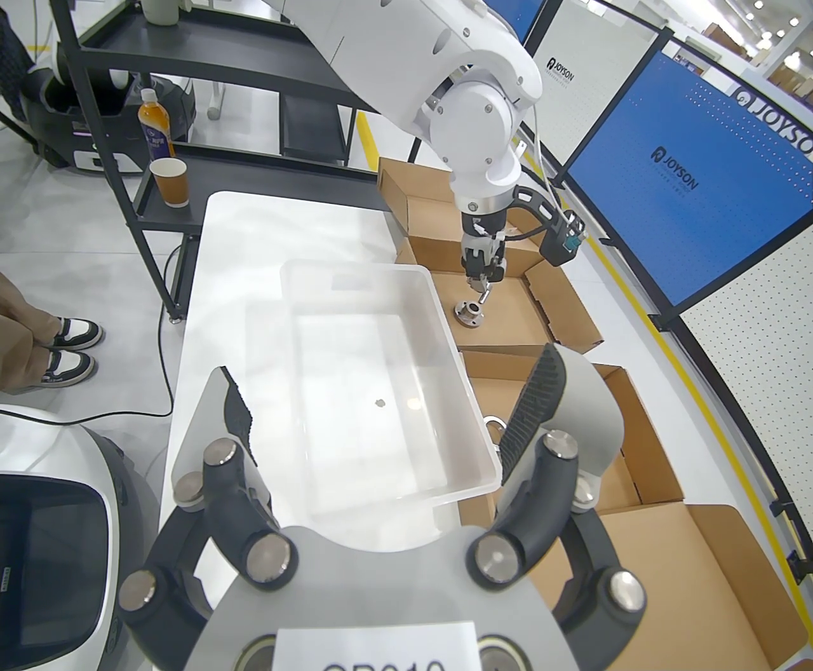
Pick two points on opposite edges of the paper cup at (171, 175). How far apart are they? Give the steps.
True size ≈ 11.1 cm
Edges: (164, 158), (185, 205)
Size in pixels = √((185 - 164)² + (205 - 158)²) = 51 px
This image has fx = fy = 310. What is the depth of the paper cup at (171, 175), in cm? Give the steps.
Distance = focal length · true size / size in pixels = 310 · 11.1 / 51 = 67.5 cm
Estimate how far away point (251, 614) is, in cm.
4.9
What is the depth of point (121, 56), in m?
0.461
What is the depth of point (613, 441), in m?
0.077
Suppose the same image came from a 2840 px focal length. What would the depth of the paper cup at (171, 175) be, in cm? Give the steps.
Distance = focal length · true size / size in pixels = 2840 · 11.1 / 51 = 618.1 cm
